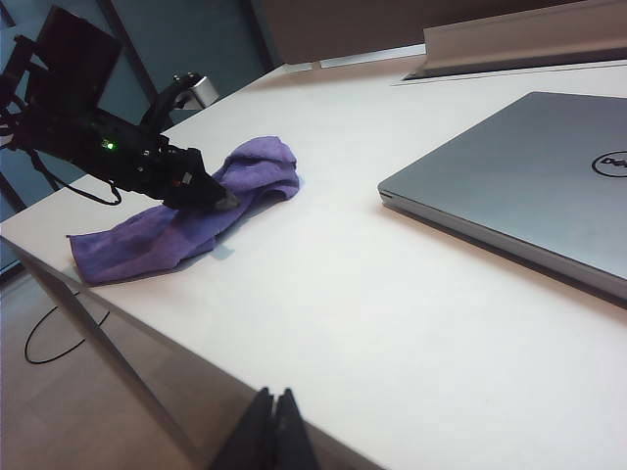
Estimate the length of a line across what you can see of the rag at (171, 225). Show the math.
Real span ≈ 26.9 cm
Edge pixels: (79, 275), (296, 160)
Apparent span = √((296 - 79)² + (275 - 160)²) = 246 px
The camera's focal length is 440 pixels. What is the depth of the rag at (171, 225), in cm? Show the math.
Distance = focal length × real span / apparent span = 440 × 26.9 / 246 = 48.1 cm
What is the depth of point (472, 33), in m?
0.722
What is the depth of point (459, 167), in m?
0.405
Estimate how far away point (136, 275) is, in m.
0.471
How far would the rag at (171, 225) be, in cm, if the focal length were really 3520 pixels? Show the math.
Distance = focal length × real span / apparent span = 3520 × 26.9 / 246 = 384.9 cm
